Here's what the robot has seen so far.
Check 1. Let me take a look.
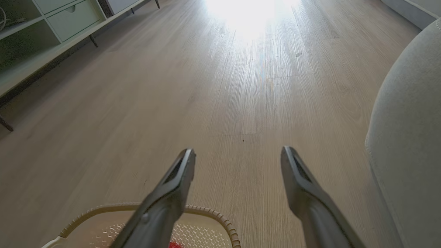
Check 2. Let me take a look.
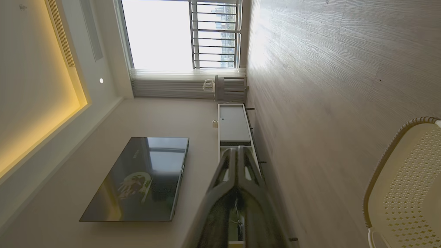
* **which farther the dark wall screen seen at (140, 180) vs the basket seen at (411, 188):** dark wall screen
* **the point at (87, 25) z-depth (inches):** 129
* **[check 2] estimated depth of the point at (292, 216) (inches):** 58
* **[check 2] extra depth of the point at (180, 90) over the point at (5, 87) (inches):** 58
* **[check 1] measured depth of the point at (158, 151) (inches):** 26
